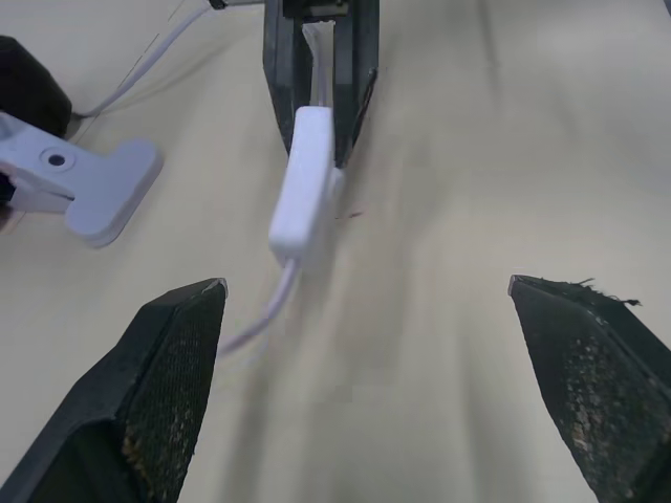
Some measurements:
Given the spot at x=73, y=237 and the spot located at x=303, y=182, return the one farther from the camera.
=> The spot at x=73, y=237
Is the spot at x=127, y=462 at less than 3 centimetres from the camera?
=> Nope
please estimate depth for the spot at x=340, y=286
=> ~19.0 centimetres
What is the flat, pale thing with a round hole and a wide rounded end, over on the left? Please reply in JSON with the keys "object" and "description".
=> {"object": "uncertain, possibly a clamp or bracket", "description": "a flat, pale piece with a dark round hole and a wide rounded end"}
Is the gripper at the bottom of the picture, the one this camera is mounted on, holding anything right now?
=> No, its two dark fingers are open with nothing between them.
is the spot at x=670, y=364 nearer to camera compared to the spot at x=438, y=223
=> Yep
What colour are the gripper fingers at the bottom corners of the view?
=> They are black.
